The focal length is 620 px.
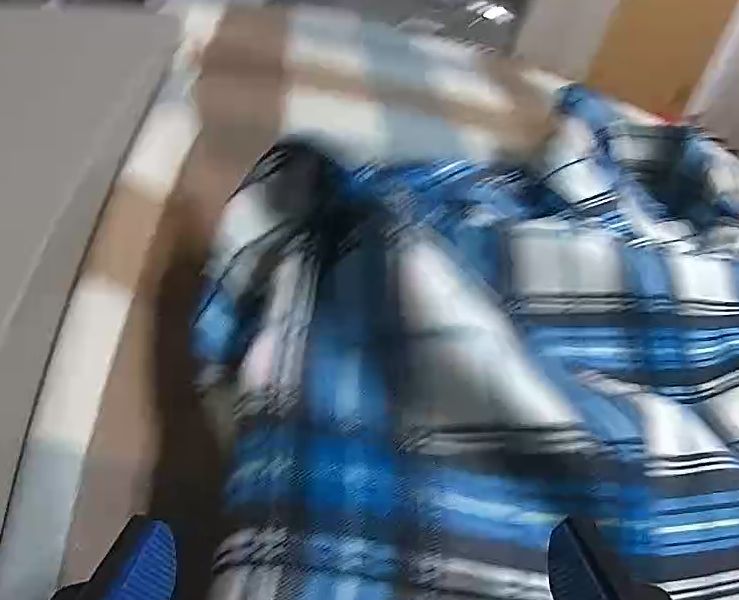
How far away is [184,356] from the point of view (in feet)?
0.625

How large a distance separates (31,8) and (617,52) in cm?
217.9

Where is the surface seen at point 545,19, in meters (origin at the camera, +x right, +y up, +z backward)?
(0.475, 0.779, -1.524)

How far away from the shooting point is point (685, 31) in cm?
196.5

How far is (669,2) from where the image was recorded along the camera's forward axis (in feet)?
6.197

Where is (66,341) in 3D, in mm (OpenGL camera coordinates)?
(-92, -11, -172)

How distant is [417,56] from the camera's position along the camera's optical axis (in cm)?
51.8

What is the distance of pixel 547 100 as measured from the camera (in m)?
0.542

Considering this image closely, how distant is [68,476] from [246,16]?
44.6cm

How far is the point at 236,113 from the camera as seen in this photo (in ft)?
1.086

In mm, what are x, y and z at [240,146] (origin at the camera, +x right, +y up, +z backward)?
(-65, 79, -304)

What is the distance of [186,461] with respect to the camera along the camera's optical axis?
16.2 centimetres

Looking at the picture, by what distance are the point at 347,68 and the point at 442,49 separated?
0.164 metres

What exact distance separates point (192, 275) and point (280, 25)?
0.346 m

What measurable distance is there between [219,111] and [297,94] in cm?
6.6

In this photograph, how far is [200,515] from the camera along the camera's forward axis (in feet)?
0.495

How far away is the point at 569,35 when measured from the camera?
1.558 m

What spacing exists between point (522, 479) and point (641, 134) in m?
0.362
